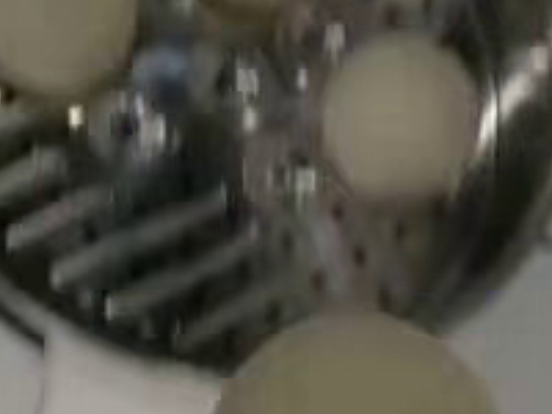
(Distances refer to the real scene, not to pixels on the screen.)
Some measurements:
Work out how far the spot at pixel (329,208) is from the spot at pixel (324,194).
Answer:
Roughly 0.7 cm.
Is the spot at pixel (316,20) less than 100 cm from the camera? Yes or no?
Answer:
Yes.
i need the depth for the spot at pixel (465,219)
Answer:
Roughly 39.3 cm.
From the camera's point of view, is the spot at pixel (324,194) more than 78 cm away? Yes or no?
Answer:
No.
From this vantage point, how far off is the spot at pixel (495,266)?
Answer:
Roughly 35.7 cm.
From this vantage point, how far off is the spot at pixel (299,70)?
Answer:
Roughly 43.4 cm.
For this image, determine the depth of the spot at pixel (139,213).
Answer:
Roughly 40.2 cm.
